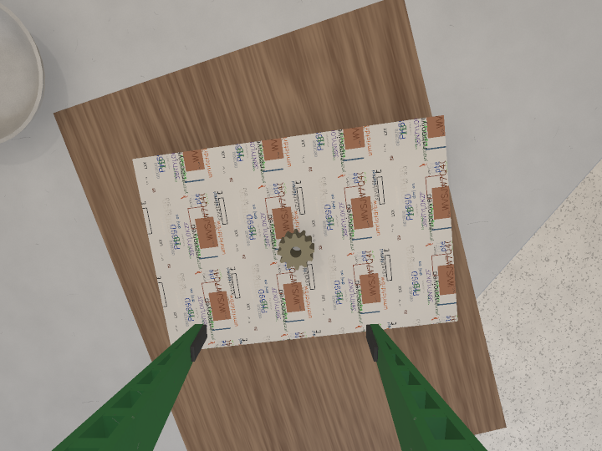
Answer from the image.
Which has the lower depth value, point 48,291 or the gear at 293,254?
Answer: the gear at 293,254
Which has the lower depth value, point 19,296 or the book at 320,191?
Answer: the book at 320,191
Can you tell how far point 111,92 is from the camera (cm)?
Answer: roughly 29.0 centimeters
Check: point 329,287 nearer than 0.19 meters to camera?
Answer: no
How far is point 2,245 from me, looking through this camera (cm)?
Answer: roughly 31.5 centimeters
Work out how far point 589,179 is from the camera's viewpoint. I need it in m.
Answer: roughly 0.873 meters
